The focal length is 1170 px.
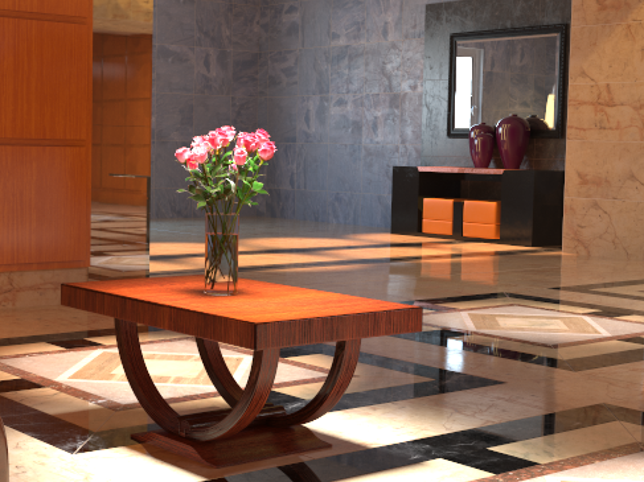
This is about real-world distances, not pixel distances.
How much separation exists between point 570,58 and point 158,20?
661 centimetres

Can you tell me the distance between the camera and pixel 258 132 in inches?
163

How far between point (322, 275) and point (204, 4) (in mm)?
8559

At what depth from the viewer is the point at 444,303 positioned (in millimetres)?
8297

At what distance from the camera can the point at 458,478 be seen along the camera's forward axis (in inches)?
152

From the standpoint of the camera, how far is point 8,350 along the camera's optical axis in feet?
19.3

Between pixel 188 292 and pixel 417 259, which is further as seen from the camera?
pixel 417 259

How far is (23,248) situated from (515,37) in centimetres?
862

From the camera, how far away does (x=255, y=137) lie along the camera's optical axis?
412 centimetres

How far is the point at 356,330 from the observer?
12.4 feet

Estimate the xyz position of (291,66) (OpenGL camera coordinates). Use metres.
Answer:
(-0.46, 2.61, -17.55)

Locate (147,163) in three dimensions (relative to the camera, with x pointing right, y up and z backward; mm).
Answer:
(-1205, 539, -8009)

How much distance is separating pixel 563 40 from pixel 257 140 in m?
10.4

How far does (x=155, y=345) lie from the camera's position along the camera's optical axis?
6178 mm

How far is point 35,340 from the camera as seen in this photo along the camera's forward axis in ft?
20.4

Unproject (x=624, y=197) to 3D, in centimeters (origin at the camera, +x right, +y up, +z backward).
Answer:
(305, 44, -1221)

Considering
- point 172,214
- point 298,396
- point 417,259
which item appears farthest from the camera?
point 172,214

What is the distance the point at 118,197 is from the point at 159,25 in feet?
31.0

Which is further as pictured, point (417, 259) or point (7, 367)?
point (417, 259)

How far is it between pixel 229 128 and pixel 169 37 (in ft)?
43.5

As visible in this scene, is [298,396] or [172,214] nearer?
[298,396]

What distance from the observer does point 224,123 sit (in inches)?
699

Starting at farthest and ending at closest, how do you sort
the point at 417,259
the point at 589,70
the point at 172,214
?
the point at 172,214 > the point at 589,70 > the point at 417,259
